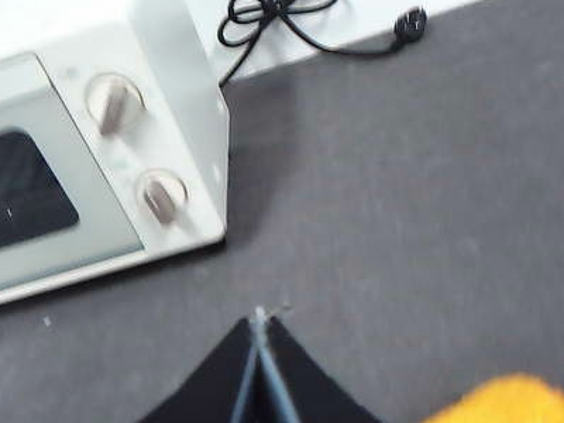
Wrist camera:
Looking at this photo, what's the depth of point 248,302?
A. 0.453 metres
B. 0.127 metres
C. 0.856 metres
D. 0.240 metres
A
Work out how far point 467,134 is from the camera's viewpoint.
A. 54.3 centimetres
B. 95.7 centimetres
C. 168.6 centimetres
A
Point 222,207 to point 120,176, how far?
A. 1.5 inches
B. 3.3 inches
B
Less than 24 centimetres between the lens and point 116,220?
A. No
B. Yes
A
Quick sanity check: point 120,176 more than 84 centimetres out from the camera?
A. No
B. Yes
A
